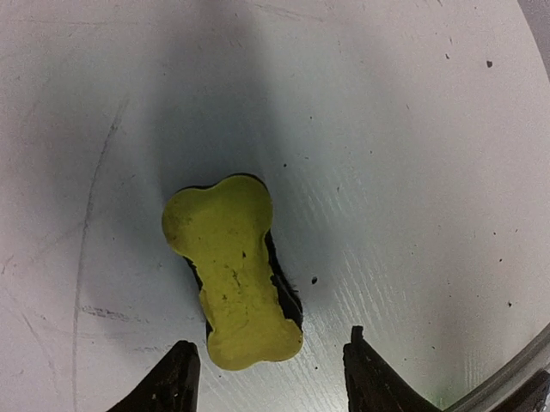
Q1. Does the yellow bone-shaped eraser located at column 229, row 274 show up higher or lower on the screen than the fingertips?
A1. higher

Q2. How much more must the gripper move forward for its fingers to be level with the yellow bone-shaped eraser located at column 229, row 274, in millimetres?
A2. 16 mm

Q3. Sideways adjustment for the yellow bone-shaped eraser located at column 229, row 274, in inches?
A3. left: 0.6 in

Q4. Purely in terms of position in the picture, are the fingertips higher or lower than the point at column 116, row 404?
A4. higher

